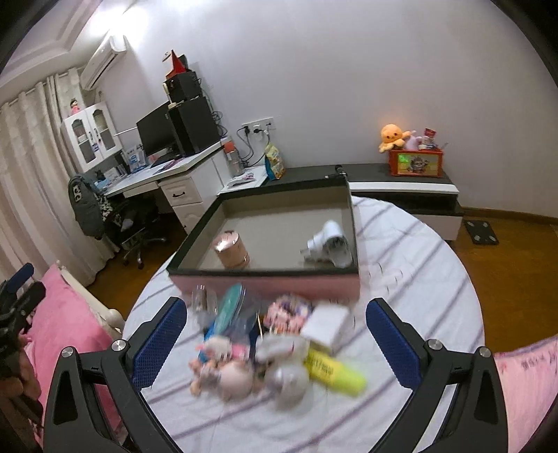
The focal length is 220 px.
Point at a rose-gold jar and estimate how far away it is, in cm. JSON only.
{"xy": [229, 249], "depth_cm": 31.4}
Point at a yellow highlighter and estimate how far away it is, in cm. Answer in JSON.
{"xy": [324, 368], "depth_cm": 18.2}
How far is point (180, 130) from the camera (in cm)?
116.7
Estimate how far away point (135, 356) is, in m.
0.058
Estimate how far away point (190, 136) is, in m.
1.188
